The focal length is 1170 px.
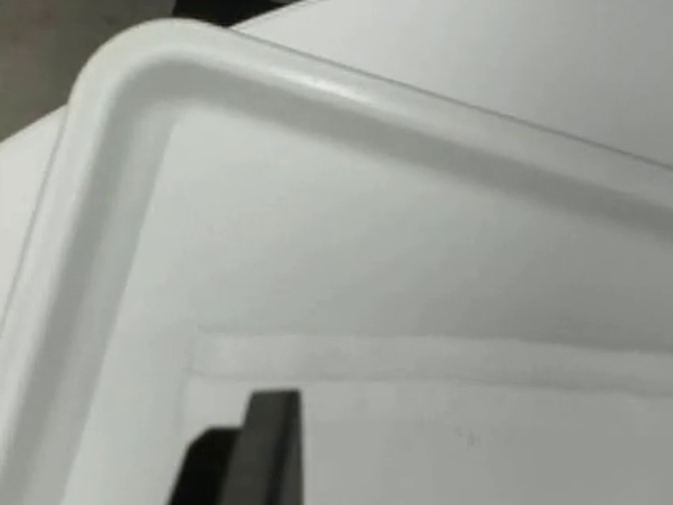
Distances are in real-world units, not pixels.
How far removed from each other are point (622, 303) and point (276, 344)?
106mm

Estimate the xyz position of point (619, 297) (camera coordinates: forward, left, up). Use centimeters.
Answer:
(35.3, -8.7, -1.4)

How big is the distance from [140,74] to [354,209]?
0.07 metres

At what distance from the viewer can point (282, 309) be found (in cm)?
34.6

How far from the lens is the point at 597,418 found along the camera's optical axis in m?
0.34

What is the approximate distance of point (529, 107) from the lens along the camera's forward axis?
1.201ft

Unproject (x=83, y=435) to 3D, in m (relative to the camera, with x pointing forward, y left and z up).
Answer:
(0.337, 0.072, -0.053)

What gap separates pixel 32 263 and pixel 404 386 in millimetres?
111

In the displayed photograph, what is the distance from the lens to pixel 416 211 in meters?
0.35

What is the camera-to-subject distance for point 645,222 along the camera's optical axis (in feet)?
1.15

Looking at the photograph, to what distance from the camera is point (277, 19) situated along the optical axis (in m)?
0.36

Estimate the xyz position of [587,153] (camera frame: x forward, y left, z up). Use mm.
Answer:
(340, -74, 29)

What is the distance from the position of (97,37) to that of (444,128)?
0.84m

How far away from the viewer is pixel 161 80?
33.8cm

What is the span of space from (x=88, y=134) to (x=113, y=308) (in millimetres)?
53

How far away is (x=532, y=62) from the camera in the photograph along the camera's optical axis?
36.9 centimetres

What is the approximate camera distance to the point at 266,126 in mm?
354

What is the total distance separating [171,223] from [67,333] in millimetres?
45
